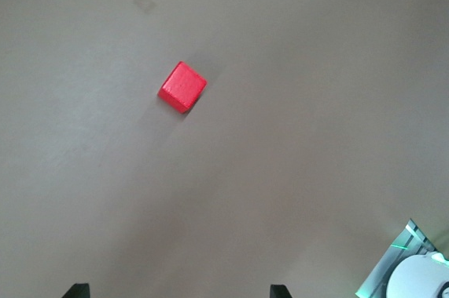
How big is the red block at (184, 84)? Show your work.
Real size ≈ 5.9 cm
Opposite edges: (170, 105), (195, 71)
Apparent size = sqrt((195 - 170)^2 + (105 - 71)^2) = 42 px
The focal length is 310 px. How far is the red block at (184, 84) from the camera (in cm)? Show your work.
Depth = focal length * real size / apparent size = 310 * 5.9 / 42 = 43.5 cm
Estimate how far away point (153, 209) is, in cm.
46.8
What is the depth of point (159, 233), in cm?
47.3
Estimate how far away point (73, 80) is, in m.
0.43
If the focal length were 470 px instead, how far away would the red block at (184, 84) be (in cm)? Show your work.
Depth = focal length * real size / apparent size = 470 * 5.9 / 42 = 66.0 cm
